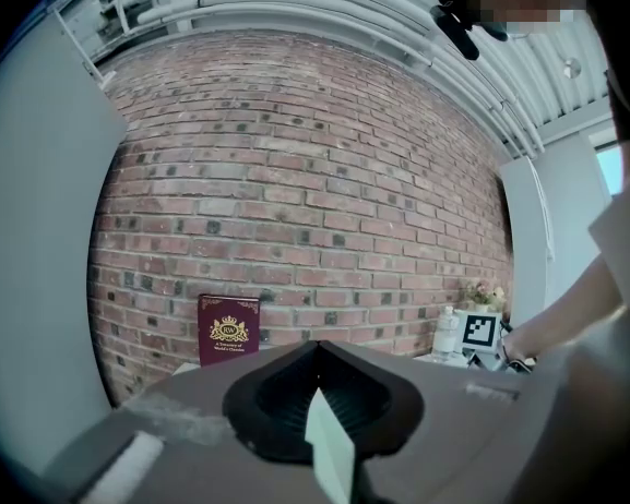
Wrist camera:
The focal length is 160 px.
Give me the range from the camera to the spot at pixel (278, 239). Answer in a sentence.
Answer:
From the lens, the spot at pixel (278, 239) is about 44.8 centimeters away.
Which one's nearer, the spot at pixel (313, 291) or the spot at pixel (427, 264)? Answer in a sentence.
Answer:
Of the spot at pixel (427, 264) and the spot at pixel (313, 291), the one nearer the lens is the spot at pixel (313, 291).
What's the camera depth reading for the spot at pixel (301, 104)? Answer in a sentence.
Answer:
From the viewpoint of this photo, the spot at pixel (301, 104) is 50.1 centimeters away.
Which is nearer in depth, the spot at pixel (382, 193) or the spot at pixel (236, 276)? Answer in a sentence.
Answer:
Of the spot at pixel (382, 193) and the spot at pixel (236, 276), the shallower in depth is the spot at pixel (236, 276).
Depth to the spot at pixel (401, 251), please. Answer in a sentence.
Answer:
Relative to the camera, the spot at pixel (401, 251) sits at a depth of 53.5 centimeters.
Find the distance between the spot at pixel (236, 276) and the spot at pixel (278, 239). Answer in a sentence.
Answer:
In the real scene, the spot at pixel (236, 276) and the spot at pixel (278, 239) are separated by 15.4 centimeters, point to point.
